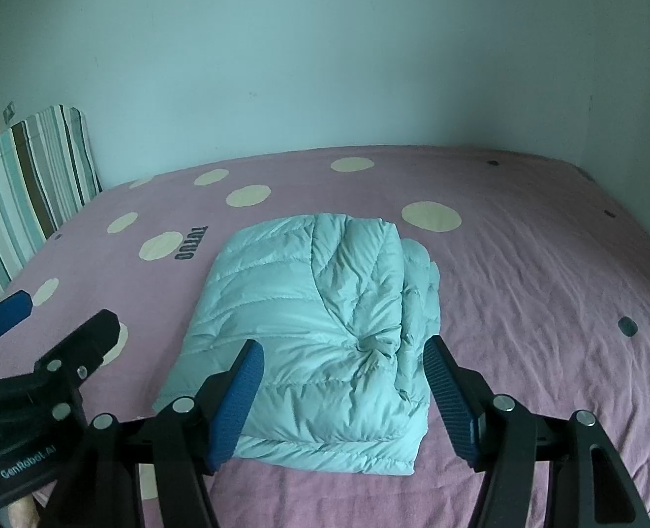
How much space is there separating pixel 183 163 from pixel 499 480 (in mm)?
1125

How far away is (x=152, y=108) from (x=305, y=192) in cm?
69.9

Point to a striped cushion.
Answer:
(11, 203)

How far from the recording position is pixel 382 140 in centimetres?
84.6

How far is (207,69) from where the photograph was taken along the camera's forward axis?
2.439 feet

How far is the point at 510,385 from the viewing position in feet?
0.844

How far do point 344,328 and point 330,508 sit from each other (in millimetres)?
164

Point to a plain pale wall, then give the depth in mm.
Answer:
[340,61], 713 mm

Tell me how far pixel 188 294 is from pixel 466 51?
91.9cm

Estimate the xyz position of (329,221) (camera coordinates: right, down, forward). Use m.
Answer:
(0.005, -0.048, 0.342)

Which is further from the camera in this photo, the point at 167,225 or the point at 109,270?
the point at 167,225

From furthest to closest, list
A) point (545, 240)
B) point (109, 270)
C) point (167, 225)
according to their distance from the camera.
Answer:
point (167, 225), point (109, 270), point (545, 240)

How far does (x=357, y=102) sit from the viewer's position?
2.573ft

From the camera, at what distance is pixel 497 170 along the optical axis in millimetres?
681

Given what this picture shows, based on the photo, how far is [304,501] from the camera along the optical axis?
19.7cm

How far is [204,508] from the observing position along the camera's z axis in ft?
0.133

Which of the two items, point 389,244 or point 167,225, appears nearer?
point 389,244

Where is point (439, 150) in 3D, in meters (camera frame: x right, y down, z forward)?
(0.333, -0.339, 0.803)

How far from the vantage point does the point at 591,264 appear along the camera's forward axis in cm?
37.7
